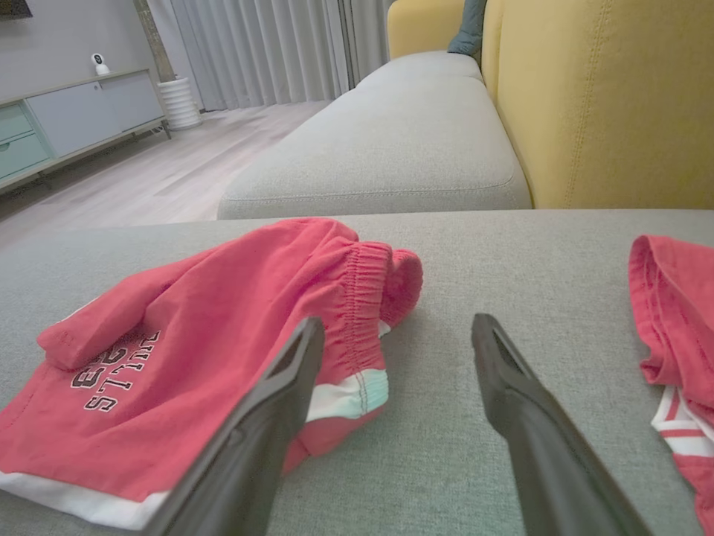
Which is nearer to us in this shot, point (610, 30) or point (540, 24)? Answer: point (610, 30)
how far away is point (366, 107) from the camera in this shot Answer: 104.4 centimeters
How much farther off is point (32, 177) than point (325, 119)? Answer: 116.3 centimeters
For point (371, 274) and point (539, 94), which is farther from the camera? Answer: point (539, 94)
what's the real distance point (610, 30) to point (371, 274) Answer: 43.7 centimeters
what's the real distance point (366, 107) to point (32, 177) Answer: 213.7 centimeters
